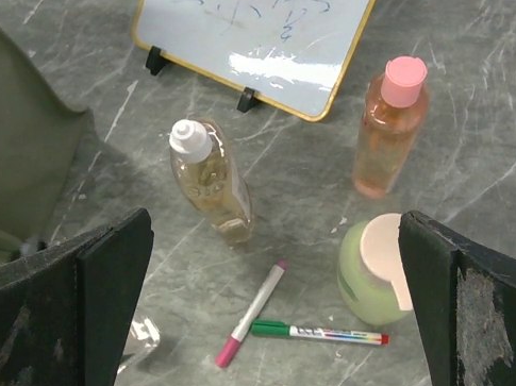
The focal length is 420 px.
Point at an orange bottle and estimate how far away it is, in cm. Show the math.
Pixel: (397, 97)
Edges: (362, 121), (418, 132)
Size in the image = sqrt((418 - 362)**2 + (132 - 121)**2) = 57 px
Actual size ~ 4.8 cm
Depth = focal length * actual size / size in the image = 420 * 4.8 / 57 = 35.4 cm
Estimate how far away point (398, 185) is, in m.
0.495
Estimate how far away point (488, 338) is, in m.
0.088
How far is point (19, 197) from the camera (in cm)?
45.5
